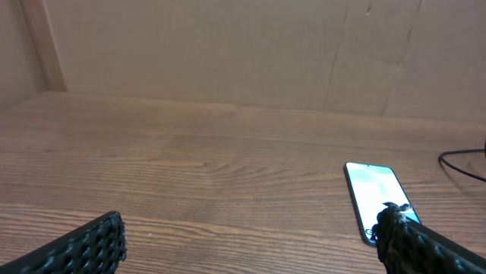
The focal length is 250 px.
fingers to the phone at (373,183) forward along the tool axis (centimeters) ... 23.0
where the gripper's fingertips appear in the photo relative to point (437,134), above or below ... below
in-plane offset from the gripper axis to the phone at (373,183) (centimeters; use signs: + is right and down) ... +19.6, +15.2
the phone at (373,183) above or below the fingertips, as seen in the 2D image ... above
